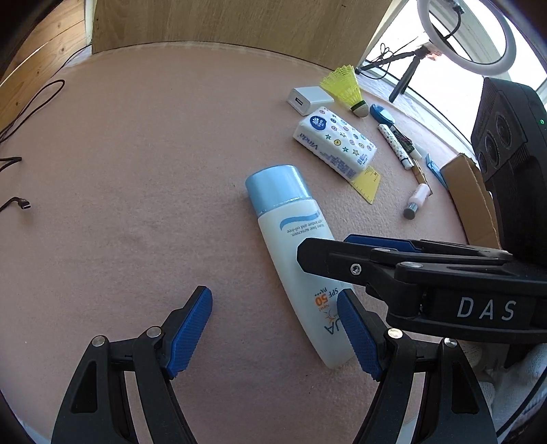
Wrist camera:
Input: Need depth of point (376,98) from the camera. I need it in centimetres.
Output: 32.7 cm
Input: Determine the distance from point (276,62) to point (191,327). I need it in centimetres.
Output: 37.6 cm
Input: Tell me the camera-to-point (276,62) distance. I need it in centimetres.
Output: 26.5 cm
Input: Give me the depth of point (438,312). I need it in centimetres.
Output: 4.6 cm
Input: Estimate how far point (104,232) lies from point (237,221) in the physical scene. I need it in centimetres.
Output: 9.9 cm
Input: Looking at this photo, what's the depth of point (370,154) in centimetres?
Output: 18.2 cm
